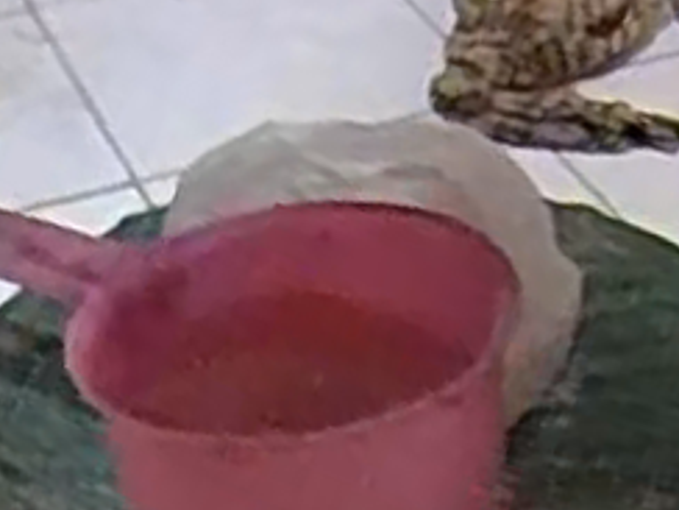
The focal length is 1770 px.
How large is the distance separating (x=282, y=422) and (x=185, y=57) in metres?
1.111

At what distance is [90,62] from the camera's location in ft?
5.210

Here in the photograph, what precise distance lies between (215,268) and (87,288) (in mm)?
43

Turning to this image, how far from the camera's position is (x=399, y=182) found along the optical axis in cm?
74.3

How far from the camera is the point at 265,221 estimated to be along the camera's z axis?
0.607 m

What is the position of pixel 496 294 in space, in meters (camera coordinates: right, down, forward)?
(0.050, 0.012, 0.558)

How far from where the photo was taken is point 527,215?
0.718 meters

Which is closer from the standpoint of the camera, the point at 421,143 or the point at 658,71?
the point at 421,143

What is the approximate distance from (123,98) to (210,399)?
1.072 m

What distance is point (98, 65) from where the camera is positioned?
5.192 ft

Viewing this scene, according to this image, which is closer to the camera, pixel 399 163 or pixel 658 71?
pixel 399 163

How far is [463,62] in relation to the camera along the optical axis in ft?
4.517

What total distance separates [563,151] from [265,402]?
32.75 inches

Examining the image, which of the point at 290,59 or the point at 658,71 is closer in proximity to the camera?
the point at 658,71

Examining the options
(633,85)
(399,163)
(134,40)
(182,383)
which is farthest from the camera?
(134,40)

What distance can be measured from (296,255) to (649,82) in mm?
840

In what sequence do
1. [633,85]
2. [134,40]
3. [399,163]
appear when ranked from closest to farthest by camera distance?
1. [399,163]
2. [633,85]
3. [134,40]

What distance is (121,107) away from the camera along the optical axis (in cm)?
158.2

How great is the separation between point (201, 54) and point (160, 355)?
3.528 feet

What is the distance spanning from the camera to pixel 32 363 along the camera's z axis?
0.724m

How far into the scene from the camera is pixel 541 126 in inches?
53.09

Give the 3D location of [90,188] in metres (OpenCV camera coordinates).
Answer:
(-0.197, -0.052, 1.407)

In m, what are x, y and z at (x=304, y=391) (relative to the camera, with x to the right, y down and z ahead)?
(-0.011, 0.041, 0.532)
